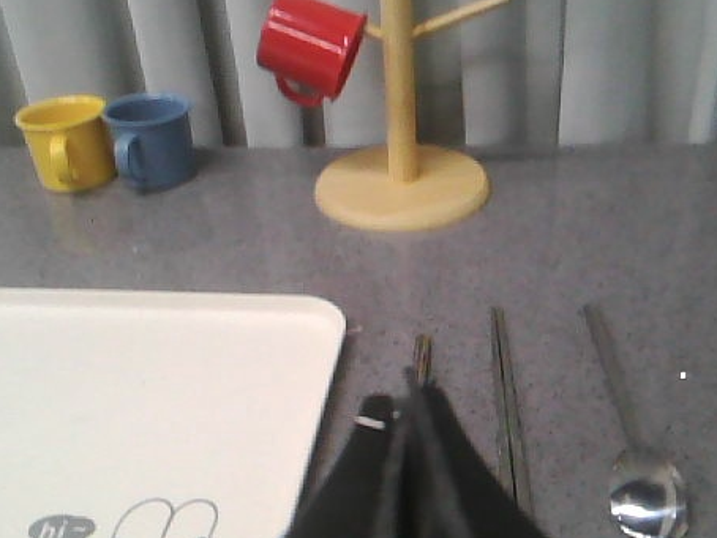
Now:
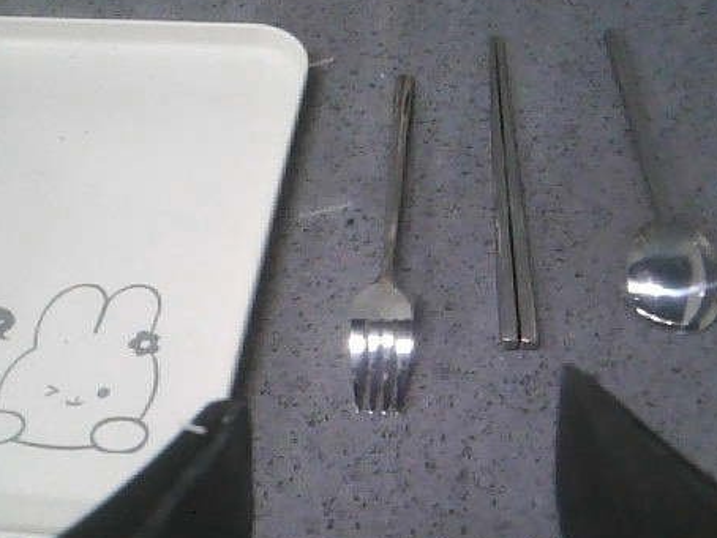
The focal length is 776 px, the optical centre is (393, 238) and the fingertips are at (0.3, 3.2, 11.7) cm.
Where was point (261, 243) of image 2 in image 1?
[304, 466]
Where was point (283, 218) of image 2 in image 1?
[322, 446]
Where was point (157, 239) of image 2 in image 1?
[217, 462]
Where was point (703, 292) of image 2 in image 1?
[674, 511]
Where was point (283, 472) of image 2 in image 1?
out of view
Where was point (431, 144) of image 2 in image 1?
[445, 388]
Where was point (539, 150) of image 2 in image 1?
[533, 394]
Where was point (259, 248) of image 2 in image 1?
[302, 470]
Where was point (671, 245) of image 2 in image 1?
[647, 473]
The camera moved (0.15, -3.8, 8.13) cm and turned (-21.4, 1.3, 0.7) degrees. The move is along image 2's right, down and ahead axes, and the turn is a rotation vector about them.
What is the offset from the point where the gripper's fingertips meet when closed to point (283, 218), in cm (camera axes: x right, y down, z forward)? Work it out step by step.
Same point in image 1: (322, 446)
Lens distortion: small
With the camera's turn undone = (322, 446) rotated by (21.4, -1.3, -0.7) degrees = (307, 152)
Disparity in y = 152 - 218 = -66 px
Pixels from centre = 152 - 238 = -86 px
Depth = (focal length · move down - pixels from centre · move ahead) / disparity = (776 · (-3.8) - (-86) · 8.13) / (-66) = (-2948.8 - (-699.18)) / (-66) = -2249.62 / (-66) = 34.1 cm
Right of the camera = (x - centre x) · depth / focal length = (283 - 393) · 34.1 / 776 = -4.8 cm
Down from the camera = (y - centre y) · depth / focal length = (218 - 238) · 34.1 / 776 = -0.9 cm
Offset = (right, down, depth) - fingertips = (-4.8, -0.9, 34.1) - (0.3, 3.2, 11.7) = (-5.1, -4.1, 22.4) cm
Between the fingers? no
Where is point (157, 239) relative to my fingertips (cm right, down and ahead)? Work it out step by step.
Same point in image 1: (217, 462)
Lens distortion: small
With the camera's turn undone = (217, 462) rotated by (21.4, -1.3, -0.7) degrees = (206, 169)
Disparity in y = 169 - 239 = -70 px
Pixels from centre = 169 - 238 = -69 px
Depth = (focal length · move down - pixels from centre · move ahead) / disparity = (776 · (-3.8) - (-69) · 8.13) / (-70) = (-2948.8 - (-560.97)) / (-70) = -2387.83 / (-70) = 34.1 cm
Right of the camera = (x - centre x) · depth / focal length = (157 - 393) · 34.1 / 776 = -10.4 cm
Down from the camera = (y - centre y) · depth / focal length = (239 - 238) · 34.1 / 776 = 0.0 cm
Offset = (right, down, depth) - fingertips = (-10.4, 0.0, 34.1) - (0.3, 3.2, 11.7) = (-10.7, -3.2, 22.4) cm
Between the fingers? no
